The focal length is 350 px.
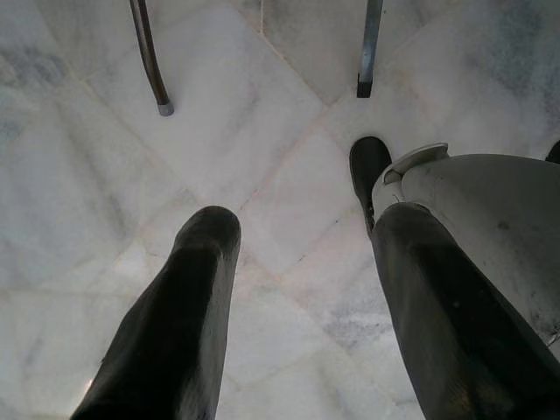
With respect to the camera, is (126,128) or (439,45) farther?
(126,128)

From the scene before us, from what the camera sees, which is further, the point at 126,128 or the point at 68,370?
the point at 68,370

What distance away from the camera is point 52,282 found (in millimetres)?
733

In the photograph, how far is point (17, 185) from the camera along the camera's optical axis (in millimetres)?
691

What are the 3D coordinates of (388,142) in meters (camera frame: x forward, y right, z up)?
(0.596, 0.183, 0.119)

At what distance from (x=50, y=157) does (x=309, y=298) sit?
1.865ft

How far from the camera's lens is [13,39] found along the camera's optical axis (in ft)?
2.054

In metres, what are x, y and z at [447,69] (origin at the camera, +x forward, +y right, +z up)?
(0.564, 0.269, 0.231)

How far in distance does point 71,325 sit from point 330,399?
0.573 metres

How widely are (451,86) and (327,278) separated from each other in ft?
1.286

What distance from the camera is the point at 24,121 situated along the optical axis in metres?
0.659

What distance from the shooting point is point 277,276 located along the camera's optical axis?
66.7cm

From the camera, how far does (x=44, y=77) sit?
63.5cm

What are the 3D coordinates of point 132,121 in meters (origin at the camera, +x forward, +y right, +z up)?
(0.634, -0.272, 0.165)

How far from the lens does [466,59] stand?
559 mm

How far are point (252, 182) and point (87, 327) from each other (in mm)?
488

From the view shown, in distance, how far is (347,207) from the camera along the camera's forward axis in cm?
62.5

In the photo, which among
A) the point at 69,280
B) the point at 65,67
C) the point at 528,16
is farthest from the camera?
the point at 69,280

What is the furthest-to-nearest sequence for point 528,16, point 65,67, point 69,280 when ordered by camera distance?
point 69,280 → point 65,67 → point 528,16

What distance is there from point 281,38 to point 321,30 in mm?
67

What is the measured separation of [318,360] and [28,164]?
27.15 inches

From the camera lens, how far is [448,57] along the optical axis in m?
0.560

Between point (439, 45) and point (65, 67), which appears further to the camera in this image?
point (65, 67)
